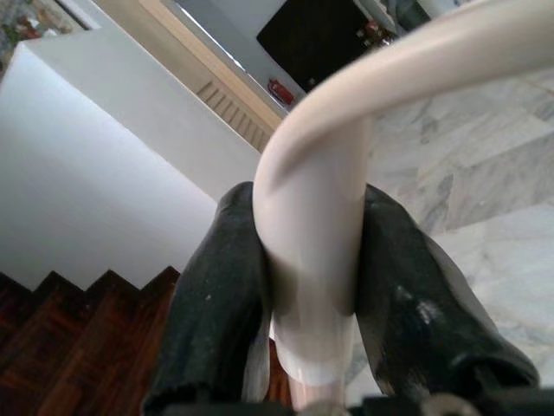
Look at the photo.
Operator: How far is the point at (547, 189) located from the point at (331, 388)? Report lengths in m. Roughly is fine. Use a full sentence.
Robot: As the crow flies, the point at (547, 189) to the point at (331, 388) is 1.19 meters.
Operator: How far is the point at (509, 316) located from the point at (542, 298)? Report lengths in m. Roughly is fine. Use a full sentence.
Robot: As the crow flies, the point at (509, 316) to the point at (542, 298) is 0.09 meters.
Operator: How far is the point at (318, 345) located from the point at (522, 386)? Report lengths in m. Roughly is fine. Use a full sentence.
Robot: As the crow flies, the point at (318, 345) to the point at (522, 386) is 0.04 meters.
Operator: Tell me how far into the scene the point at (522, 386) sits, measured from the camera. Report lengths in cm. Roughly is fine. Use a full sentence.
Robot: Relative to the camera, the point at (522, 386) sits at a depth of 6 centimeters.
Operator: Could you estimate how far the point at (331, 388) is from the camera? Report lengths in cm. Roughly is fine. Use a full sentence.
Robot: The point at (331, 388) is at a depth of 10 centimeters.
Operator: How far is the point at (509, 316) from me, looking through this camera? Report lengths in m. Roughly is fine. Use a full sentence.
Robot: In camera coordinates, the point at (509, 316) has a depth of 0.88 meters.
